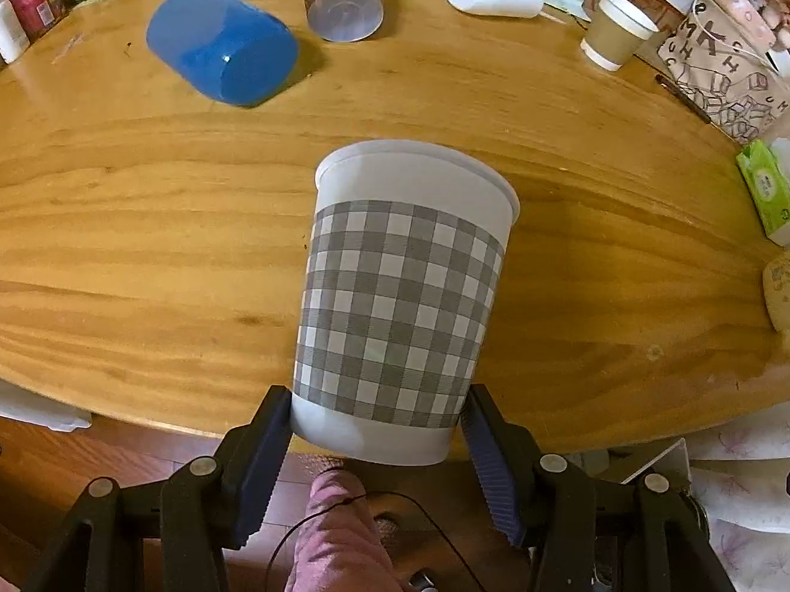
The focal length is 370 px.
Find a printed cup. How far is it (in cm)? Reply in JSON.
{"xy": [411, 222], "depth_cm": 9.3}
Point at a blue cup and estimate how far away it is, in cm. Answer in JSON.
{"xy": [225, 46], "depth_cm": 15.9}
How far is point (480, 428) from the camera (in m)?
0.10
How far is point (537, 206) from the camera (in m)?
0.21
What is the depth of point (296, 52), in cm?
19.0
